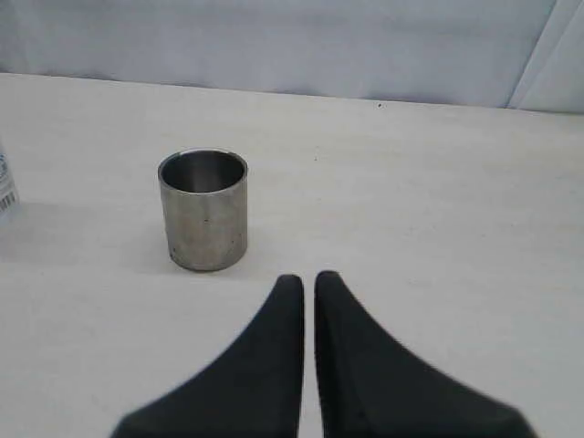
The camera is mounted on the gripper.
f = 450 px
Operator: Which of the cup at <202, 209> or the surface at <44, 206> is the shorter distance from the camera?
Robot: It looks like the cup at <202, 209> is nearer.
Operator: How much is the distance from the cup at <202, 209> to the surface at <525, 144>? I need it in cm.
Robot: It's about 47.3 cm.
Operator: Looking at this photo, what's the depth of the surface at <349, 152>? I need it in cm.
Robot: 55.7 cm, roughly.
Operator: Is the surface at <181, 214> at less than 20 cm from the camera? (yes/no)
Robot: No
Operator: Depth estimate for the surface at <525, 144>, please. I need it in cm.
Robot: It's 60.5 cm away.
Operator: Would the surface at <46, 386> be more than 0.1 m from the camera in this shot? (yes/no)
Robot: Yes
